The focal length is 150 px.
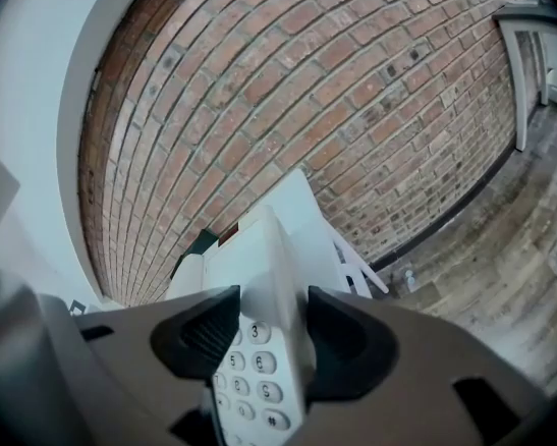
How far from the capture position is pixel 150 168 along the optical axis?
0.395 meters

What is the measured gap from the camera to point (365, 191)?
18.81 inches

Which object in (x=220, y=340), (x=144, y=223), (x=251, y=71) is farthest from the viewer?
(x=144, y=223)

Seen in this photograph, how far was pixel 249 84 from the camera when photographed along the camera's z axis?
0.919 ft

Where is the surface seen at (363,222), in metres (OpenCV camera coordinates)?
(0.330, 0.001, 0.564)

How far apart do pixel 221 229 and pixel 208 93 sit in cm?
44.8

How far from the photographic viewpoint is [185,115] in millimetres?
312

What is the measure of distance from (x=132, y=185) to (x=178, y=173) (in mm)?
230

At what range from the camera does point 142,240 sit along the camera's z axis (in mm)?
616

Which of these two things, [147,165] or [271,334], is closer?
[271,334]

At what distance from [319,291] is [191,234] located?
24.66 inches

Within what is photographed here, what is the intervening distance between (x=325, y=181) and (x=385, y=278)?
668 millimetres

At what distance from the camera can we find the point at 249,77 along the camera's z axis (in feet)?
0.888

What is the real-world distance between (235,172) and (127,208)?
53.0 centimetres

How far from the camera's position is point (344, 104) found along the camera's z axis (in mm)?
312

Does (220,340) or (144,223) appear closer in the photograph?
(220,340)

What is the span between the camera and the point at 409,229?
608 mm

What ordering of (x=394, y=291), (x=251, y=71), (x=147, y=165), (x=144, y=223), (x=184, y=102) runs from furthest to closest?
(x=394, y=291)
(x=144, y=223)
(x=147, y=165)
(x=184, y=102)
(x=251, y=71)

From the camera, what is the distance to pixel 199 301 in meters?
0.067

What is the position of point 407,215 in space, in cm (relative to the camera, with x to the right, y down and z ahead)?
(55.2, -2.5, 55.3)

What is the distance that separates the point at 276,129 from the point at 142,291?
1653 millimetres

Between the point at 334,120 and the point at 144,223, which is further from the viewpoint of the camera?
the point at 144,223

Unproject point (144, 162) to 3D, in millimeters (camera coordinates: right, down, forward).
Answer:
(-440, -194, 380)
